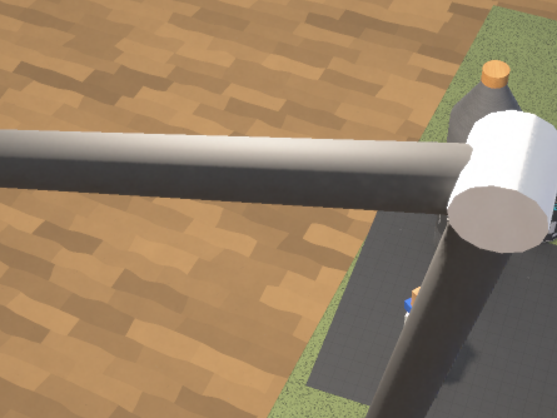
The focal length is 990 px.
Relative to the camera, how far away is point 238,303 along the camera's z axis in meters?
2.247

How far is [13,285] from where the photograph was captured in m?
2.301

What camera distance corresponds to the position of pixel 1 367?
215.5 centimetres

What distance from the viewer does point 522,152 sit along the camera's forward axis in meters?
0.536

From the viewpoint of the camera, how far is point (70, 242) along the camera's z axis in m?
2.382

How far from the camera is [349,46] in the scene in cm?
281.5

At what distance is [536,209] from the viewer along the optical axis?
20.64 inches

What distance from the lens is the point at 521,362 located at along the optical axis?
1234mm

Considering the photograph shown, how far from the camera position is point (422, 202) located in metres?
0.561
